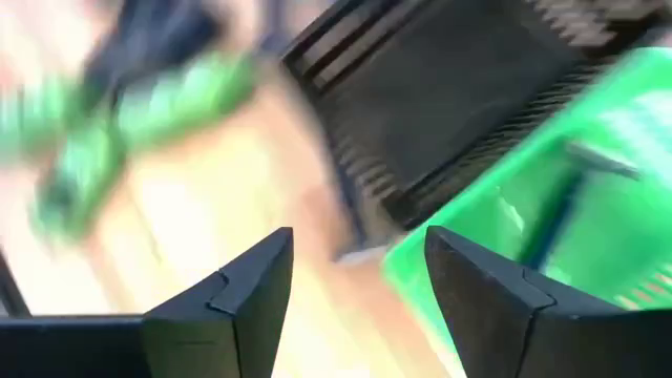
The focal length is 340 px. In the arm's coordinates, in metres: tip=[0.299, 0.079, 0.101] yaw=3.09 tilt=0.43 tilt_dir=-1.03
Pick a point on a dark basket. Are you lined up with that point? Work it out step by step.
Dark basket: at (462, 96)
Where the gripper would land: (397, 219)
Gap right in the picture ~ 0.038 m
Gap up in the picture ~ 0.075 m
Picture right, in the arm's axes = (cos(yaw), sin(yaw)) = (cos(3.09), sin(3.09)) = (-0.999, 0.052)
Picture up, in the arm's axes = (-sin(yaw), cos(yaw)) = (-0.052, -0.999)
Move = gap right * picture right + gap up * picture up = 0.038 * (-0.999, 0.052) + 0.075 * (-0.052, -0.999) = (-0.042, -0.073) m
New position = tip + move = (0.299, 0.079) + (-0.042, -0.073) = (0.257, 0.006) m
Length of the move = sqrt((-0.042)**2 + (-0.073)**2) = 0.084 m
Lined up (within 0.02 m)? 0.084 >= 0.02, so no
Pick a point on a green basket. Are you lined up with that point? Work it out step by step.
Green basket: at (485, 233)
Where the gripper would land: (397, 219)
Gap right in the picture ~ 0.052 m
Gap up in the picture ~ -0.007 m
Picture right, in the arm's axes = (cos(yaw), sin(yaw)) = (cos(3.09), sin(3.09)) = (-0.999, 0.052)
Picture up, in the arm's axes = (-sin(yaw), cos(yaw)) = (-0.052, -0.999)
Move = gap right * picture right + gap up * picture up = 0.052 * (-0.999, 0.052) + (-0.007) * (-0.052, -0.999) = (-0.052, 0.010) m
New position = tip + move = (0.299, 0.079) + (-0.052, 0.010) = (0.247, 0.089) m
Length of the move = sqrt((-0.052)**2 + 0.010**2) = 0.053 m
Lined up (within 0.02 m)? 0.053 >= 0.02, so no
